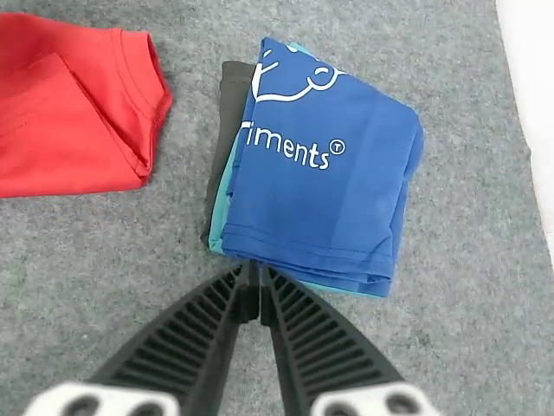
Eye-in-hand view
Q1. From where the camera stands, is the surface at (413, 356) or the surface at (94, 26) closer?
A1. surface at (94, 26)

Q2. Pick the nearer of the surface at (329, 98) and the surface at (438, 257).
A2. surface at (329, 98)

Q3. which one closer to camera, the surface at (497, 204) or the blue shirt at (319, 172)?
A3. blue shirt at (319, 172)

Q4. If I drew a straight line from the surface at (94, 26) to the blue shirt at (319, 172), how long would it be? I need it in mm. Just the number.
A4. 211

